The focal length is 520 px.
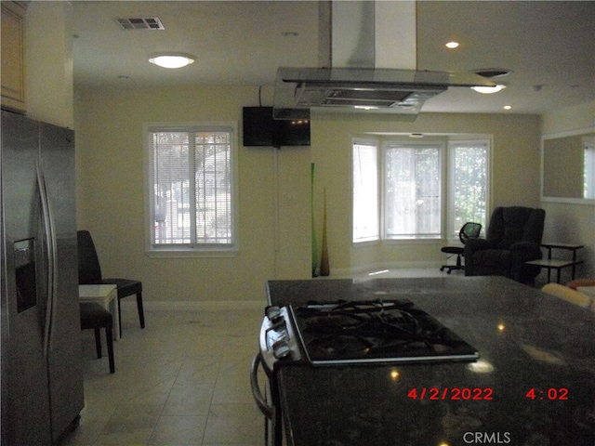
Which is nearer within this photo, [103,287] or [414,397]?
[414,397]

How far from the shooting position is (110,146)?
18.6 feet

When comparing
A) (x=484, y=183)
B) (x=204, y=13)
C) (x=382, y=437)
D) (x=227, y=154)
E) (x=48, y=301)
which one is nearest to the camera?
(x=382, y=437)

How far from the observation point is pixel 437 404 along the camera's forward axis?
3.88ft

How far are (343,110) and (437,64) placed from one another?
2581mm

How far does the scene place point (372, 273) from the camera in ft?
26.9

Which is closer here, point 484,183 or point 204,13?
point 204,13

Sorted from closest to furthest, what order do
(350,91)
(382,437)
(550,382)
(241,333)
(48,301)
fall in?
(382,437)
(550,382)
(350,91)
(48,301)
(241,333)

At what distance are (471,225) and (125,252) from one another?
5234mm

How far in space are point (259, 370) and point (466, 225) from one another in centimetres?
545

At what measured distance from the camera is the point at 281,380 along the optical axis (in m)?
1.32

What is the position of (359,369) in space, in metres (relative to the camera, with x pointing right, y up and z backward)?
(0.16, -0.39, -1.38)

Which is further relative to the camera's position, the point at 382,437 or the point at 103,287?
the point at 103,287

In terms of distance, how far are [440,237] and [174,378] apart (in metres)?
6.14

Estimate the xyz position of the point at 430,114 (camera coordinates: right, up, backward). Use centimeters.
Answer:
(205, 167, -803)

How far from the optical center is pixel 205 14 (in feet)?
10.7

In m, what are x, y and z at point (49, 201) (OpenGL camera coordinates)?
(-1.21, 0.11, -2.54)

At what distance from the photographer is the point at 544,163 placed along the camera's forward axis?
26.2 feet

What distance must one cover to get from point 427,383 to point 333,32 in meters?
1.50

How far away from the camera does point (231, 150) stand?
18.8 ft

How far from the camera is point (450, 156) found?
8.79 metres

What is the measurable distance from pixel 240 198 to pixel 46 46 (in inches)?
119

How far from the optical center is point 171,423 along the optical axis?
300 cm
